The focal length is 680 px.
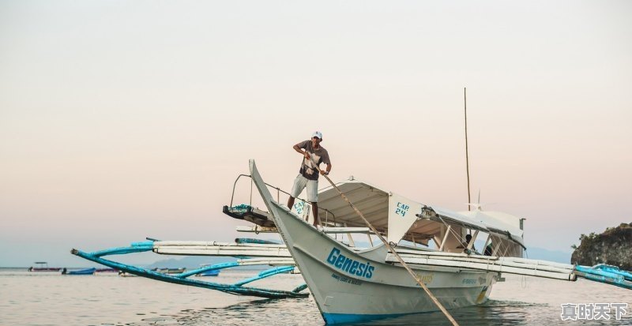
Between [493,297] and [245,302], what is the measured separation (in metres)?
16.2

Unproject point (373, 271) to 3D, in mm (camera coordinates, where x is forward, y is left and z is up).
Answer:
(17359, -1470, -2778)

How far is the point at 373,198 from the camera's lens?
2120 centimetres

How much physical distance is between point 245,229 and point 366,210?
5300 mm

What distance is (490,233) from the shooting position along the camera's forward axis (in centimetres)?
2239

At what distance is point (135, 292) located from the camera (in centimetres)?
4103

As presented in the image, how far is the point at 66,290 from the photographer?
142ft

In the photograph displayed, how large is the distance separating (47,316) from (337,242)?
1120 centimetres

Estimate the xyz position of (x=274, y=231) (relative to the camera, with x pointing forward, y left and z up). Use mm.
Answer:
(17828, 1093, -1812)

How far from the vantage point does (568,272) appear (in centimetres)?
1582

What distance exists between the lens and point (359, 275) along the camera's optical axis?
16.9 m

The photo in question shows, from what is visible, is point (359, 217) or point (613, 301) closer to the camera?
point (359, 217)

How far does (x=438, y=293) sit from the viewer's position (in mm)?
20547

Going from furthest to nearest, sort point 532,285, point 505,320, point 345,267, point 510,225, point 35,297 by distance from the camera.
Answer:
1. point 532,285
2. point 35,297
3. point 510,225
4. point 505,320
5. point 345,267

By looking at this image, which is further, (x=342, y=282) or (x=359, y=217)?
(x=359, y=217)

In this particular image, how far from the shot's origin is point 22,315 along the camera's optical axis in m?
22.1

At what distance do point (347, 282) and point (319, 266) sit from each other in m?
1.18

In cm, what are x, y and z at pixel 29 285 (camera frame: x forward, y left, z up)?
(5106, 2162, -924)

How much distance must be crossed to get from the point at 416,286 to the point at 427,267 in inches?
36.9

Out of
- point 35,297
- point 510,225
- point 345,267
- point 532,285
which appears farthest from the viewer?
point 532,285

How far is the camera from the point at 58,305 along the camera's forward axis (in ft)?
90.5

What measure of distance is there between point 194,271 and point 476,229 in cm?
1061
